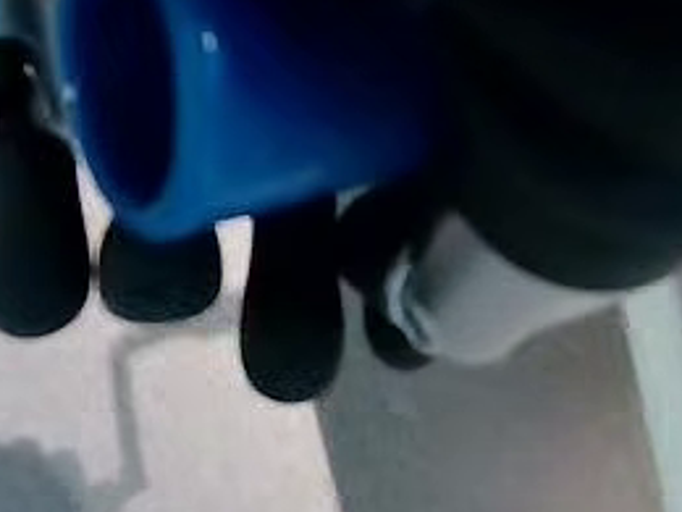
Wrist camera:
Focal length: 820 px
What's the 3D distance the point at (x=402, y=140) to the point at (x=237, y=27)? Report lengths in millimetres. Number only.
22

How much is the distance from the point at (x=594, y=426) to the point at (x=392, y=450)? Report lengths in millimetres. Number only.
200

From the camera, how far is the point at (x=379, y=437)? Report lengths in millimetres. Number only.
524

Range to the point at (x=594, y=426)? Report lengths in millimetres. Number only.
644

